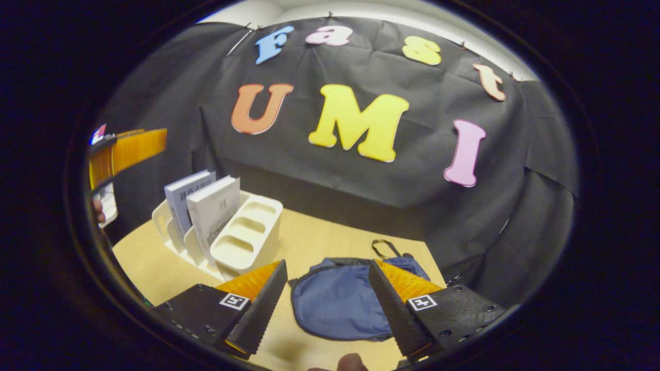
Prompt: How far does the camera sit from the bookshelf @ column 246, row 234? (in inches) A rough figure will do. Use a full sentence.
Response: The bookshelf @ column 246, row 234 is at a depth of 15 in.

Prompt: From where this photo was taken, how far away is the point at column 431, row 234? (in inches) A rough figure will do. Use a full sentence.
Response: Looking through the camera, the point at column 431, row 234 is about 28 in away.

Prompt: closest to cam between the blue schoolbag @ column 340, row 301 and the wooden table @ column 319, row 234? Use a full sentence.
Response: Comparing the blue schoolbag @ column 340, row 301 with the wooden table @ column 319, row 234, the nearer to the camera is the blue schoolbag.

